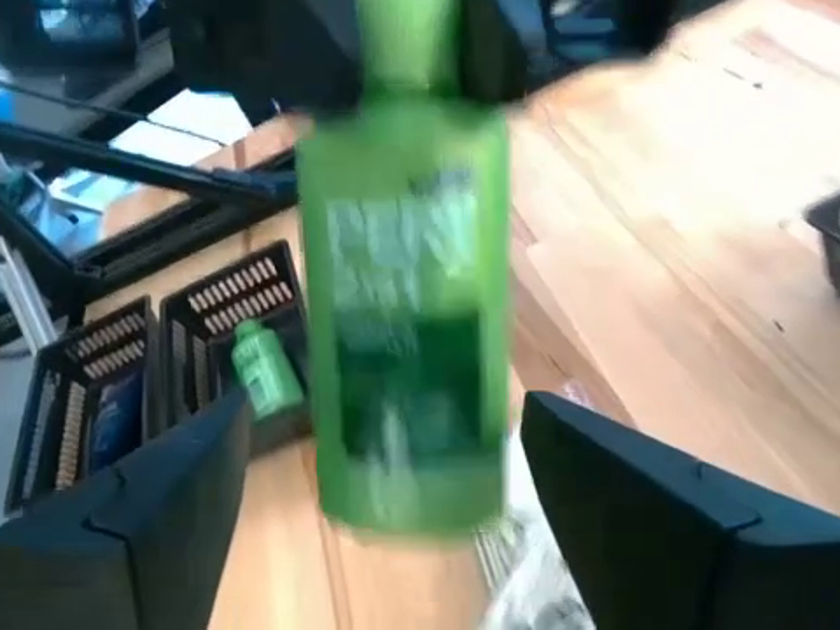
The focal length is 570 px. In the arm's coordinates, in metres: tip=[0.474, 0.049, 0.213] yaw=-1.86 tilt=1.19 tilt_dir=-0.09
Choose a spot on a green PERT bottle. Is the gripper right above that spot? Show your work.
Green PERT bottle: at (403, 165)
Spot straight below the gripper: (396, 411)
Gap right in the picture ≈ 0.019 m
Gap up in the picture ≈ 0.013 m
Picture right, in the arm's axes = (cos(yaw), sin(yaw)) = (cos(-1.86), sin(-1.86)) = (-0.285, -0.958)
Picture up, in the arm's axes = (-sin(yaw), cos(yaw)) = (0.958, -0.285)
Move = gap right * picture right + gap up * picture up = 0.019 * (-0.285, -0.958) + 0.013 * (0.958, -0.285) = (0.007, -0.022) m
New position = tip + move = (0.474, 0.049) + (0.007, -0.022) = (0.481, 0.027) m
Length of the move = sqrt(0.007^2 + (-0.022)^2) = 0.023 m
Lined up (within 0.02 m)? 0.023 >= 0.02, so no
